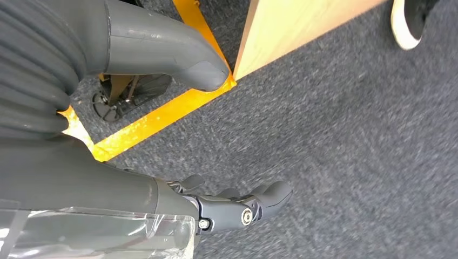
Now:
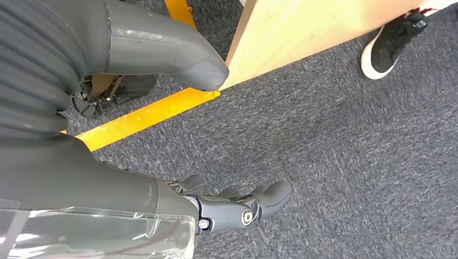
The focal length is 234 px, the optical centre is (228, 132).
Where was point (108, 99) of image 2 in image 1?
[127, 101]
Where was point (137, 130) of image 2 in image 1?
[158, 129]
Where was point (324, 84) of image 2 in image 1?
[343, 61]
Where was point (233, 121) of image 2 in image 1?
[253, 110]
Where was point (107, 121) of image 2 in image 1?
[128, 124]
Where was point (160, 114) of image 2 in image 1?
[178, 111]
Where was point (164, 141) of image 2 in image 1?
[186, 137]
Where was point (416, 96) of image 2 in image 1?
[447, 61]
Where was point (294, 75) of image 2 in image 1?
[310, 56]
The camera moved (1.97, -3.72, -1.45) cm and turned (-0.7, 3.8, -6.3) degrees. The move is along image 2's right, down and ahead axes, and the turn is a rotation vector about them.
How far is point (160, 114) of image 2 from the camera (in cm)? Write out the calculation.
In image 1: (178, 111)
Lens distortion: small
With the camera's turn undone = (178, 111) rotated by (0.7, -3.8, 6.3) degrees = (164, 101)
Shift in y = 101 - 114 = -13 px
Pixels from centre = 101 - 132 = -31 px
Depth = (focal length × move down - pixels from centre × move ahead) / shift = (234 × (-3.72) - (-31) × (-1.45)) / (-13) = (-870.48 - 44.95) / (-13) = -915.43 / (-13) = 70.4 cm
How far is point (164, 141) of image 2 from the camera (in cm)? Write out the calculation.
In image 1: (186, 137)
Lens distortion: small
With the camera's turn undone = (186, 137) rotated by (0.7, -3.8, 6.3) degrees = (170, 129)
Shift in y = 129 - 141 = -12 px
Pixels from centre = 129 - 132 = -3 px
Depth = (focal length × move down - pixels from centre × move ahead) / shift = (234 × (-3.72) - (-3) × (-1.45)) / (-12) = (-870.48 - 4.35) / (-12) = -874.83 / (-12) = 72.9 cm
